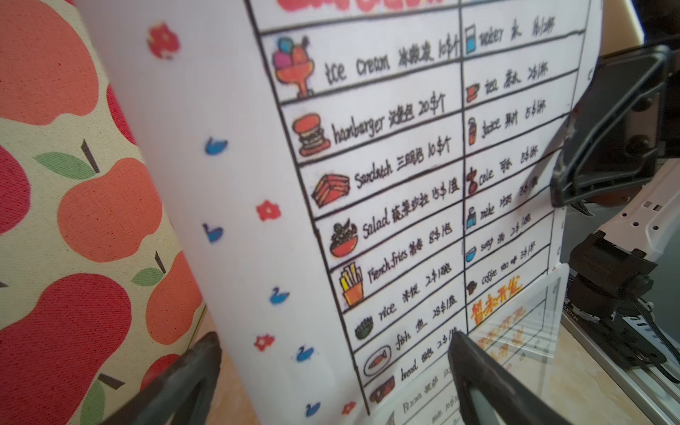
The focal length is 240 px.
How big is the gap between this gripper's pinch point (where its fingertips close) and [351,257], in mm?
33

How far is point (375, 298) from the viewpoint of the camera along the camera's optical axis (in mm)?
108

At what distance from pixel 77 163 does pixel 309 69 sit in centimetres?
44.0

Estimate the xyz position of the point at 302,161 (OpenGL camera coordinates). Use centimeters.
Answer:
(-1.0, 1.3, -7.2)

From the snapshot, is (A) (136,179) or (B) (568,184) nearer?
(B) (568,184)

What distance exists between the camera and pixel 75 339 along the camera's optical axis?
0.292 meters

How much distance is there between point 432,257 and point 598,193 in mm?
113

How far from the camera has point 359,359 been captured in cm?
11.3

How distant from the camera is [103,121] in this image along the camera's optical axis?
0.373m

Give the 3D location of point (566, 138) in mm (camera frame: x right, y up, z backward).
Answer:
(121, 34, -124)

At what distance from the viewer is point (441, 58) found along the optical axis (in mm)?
84

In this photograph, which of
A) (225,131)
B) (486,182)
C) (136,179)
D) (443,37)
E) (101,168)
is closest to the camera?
(225,131)

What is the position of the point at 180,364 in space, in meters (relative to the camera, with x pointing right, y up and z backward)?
(-0.049, -0.046, -0.075)

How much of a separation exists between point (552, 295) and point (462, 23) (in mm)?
193

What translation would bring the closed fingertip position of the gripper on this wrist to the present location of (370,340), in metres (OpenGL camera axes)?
(0.016, -0.008, -0.018)

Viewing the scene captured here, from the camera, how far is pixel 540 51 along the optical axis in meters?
0.105

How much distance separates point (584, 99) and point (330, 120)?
153mm

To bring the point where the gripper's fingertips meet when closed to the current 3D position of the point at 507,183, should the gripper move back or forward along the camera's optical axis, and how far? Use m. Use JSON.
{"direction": "forward", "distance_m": 0.025}

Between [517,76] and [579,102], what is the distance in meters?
0.060

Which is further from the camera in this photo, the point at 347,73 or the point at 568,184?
the point at 568,184

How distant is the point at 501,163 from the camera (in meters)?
0.114

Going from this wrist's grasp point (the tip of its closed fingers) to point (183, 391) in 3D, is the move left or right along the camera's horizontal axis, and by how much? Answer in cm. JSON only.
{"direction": "left", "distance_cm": 4.7}

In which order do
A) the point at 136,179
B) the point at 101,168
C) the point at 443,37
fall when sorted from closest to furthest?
1. the point at 443,37
2. the point at 101,168
3. the point at 136,179

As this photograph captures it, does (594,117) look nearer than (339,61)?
No

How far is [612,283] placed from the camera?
370 millimetres

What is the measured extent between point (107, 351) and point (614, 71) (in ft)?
1.853

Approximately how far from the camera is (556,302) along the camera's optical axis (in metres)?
0.182
